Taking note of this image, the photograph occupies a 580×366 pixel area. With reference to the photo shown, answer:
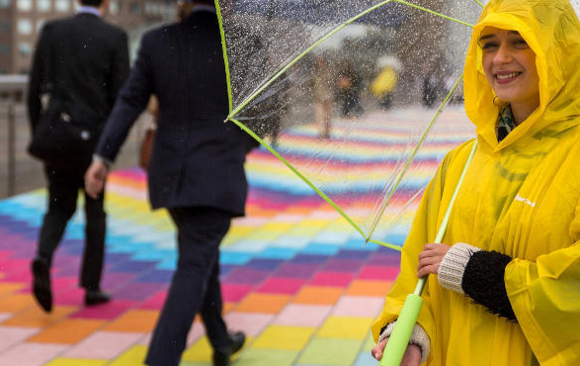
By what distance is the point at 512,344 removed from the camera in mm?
2277

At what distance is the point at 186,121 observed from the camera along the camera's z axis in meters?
4.68

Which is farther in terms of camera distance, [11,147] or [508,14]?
[11,147]

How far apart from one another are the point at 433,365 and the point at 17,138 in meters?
10.7

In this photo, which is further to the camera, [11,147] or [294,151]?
[11,147]

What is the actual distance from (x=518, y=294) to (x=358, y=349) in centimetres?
353

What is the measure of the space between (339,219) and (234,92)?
800cm

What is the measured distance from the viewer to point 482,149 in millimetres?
2414

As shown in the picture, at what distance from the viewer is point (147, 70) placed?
4702mm

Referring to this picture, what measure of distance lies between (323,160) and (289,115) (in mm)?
253

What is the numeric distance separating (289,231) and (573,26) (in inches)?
308

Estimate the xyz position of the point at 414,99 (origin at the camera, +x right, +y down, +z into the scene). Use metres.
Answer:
(0.37, -0.25, 2.89)

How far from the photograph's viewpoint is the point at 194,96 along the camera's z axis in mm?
4652

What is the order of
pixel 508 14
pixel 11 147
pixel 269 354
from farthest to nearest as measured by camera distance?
pixel 11 147, pixel 269 354, pixel 508 14

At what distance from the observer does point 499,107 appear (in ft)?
7.86

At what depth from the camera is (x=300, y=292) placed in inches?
281

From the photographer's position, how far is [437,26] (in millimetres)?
2822

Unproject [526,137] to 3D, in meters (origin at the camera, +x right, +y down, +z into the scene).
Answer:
(0.56, -0.11, 2.30)

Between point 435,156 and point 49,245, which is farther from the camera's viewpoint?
point 49,245

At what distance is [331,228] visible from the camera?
1024 centimetres

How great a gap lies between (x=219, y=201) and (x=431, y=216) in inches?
88.2

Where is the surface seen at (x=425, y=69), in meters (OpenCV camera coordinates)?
(0.40, -0.33, 2.86)

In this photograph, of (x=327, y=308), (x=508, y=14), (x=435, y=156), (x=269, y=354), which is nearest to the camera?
(x=508, y=14)
